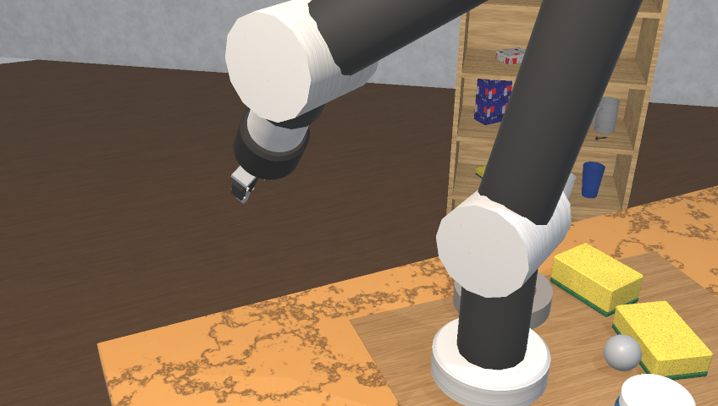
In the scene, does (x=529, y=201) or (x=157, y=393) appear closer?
(x=529, y=201)

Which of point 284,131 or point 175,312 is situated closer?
point 284,131

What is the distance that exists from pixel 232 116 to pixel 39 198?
3.603ft

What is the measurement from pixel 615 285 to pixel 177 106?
3342 millimetres

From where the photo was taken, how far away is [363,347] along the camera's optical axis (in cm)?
81.9

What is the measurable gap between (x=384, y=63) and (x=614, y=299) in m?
3.454

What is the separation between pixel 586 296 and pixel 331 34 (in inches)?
18.80

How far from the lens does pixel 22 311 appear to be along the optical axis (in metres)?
2.351

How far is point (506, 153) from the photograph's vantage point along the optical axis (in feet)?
2.065

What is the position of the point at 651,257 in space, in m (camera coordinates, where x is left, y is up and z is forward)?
(-0.382, -0.071, 0.983)

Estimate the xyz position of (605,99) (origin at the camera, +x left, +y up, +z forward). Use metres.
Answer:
(-0.818, 0.344, 2.499)

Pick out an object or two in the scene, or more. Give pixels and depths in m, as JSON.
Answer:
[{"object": "sponge", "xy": [663, 340], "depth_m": 0.783}]

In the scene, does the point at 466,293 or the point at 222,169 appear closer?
the point at 466,293

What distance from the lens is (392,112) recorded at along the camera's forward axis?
12.696 feet

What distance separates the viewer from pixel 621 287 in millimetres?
859

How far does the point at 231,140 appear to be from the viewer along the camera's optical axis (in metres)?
3.530

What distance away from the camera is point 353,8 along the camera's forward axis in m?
0.580

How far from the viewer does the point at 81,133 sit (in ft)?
11.792
